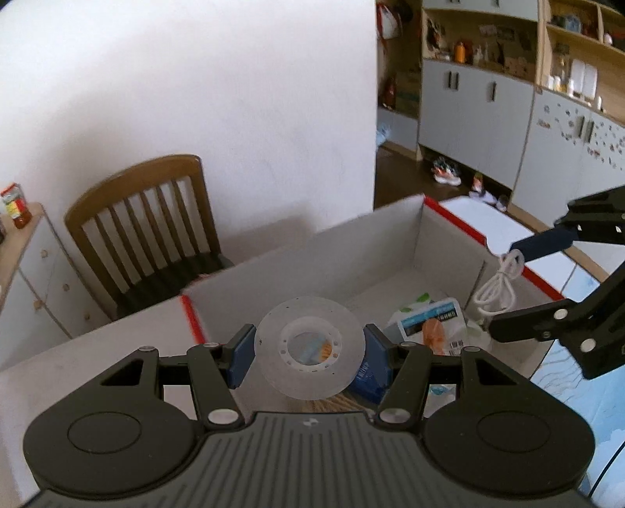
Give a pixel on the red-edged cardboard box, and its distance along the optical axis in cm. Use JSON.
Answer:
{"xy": [391, 235], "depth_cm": 32.7}

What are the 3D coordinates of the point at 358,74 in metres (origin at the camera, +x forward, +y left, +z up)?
(0.944, -0.188, 0.705)

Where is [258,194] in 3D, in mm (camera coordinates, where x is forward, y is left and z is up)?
(1058, 189, 243)

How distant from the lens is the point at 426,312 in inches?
10.32

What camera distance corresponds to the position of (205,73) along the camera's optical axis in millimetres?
705

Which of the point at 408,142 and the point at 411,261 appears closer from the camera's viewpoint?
the point at 411,261

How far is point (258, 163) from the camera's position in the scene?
0.986 metres

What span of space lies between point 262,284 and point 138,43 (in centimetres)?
81.3

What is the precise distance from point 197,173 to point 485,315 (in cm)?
84.2

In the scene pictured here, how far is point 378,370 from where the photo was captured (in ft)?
0.354

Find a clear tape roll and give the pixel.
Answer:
[311,352]

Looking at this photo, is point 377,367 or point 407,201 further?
point 407,201

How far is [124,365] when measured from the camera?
7.7 cm

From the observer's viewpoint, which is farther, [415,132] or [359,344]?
[415,132]

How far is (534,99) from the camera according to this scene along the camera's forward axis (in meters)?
1.246

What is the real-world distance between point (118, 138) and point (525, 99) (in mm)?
2200

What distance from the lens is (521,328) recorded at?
0.123 metres

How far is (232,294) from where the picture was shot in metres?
0.252

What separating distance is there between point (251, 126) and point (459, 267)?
82.0 cm
